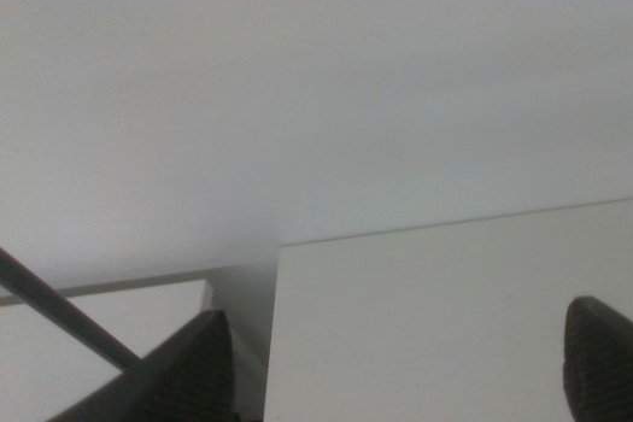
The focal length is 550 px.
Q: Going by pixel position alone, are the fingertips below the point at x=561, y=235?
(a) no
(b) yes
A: (b) yes
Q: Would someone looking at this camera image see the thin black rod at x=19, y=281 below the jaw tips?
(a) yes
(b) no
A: (b) no
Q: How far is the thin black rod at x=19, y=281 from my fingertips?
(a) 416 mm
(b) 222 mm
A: (a) 416 mm
